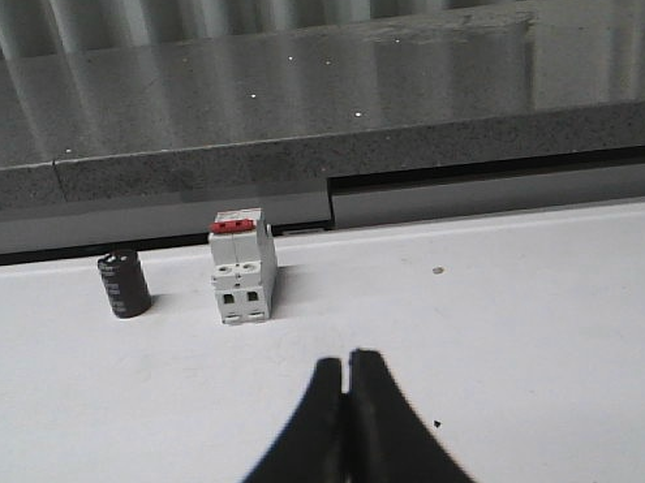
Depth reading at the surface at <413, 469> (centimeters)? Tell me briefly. Close to 7.7 centimeters.
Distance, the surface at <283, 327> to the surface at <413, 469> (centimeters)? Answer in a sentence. That's roughly 39.2 centimeters.
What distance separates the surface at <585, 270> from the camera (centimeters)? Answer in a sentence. The camera is 47.8 centimeters from the surface at <585, 270>.
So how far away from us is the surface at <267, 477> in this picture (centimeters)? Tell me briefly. Looks like 7.6 centimeters.
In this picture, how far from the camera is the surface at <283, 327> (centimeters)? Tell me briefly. 46.5 centimeters from the camera.
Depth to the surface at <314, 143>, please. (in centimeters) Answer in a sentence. I'd say 53.4 centimeters.
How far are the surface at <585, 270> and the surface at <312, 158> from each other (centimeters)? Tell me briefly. Somewhere around 23.4 centimeters.
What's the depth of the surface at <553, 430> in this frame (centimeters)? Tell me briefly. Close to 34.4 centimeters.
